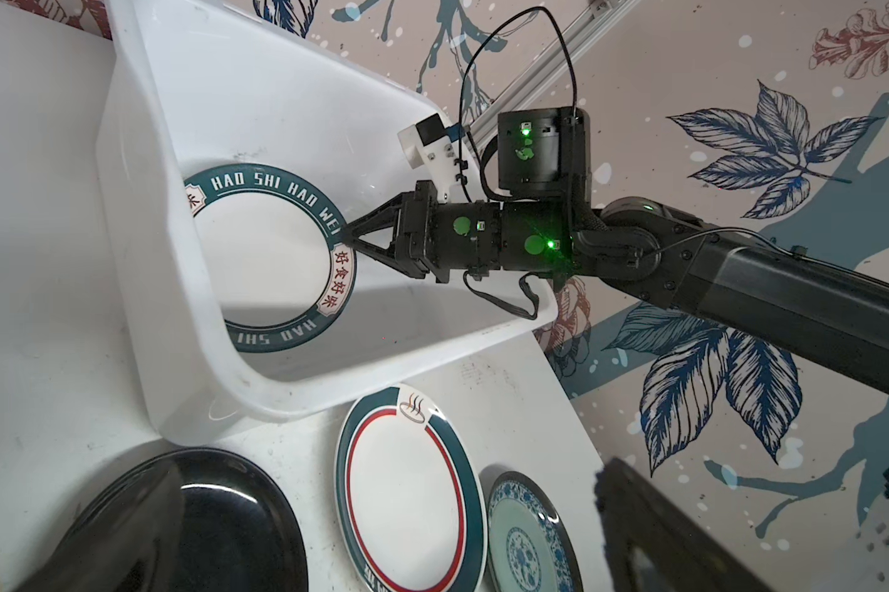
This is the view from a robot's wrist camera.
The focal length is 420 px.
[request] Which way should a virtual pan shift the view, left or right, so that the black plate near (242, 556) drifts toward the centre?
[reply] left
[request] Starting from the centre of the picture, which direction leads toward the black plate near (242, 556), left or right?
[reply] left
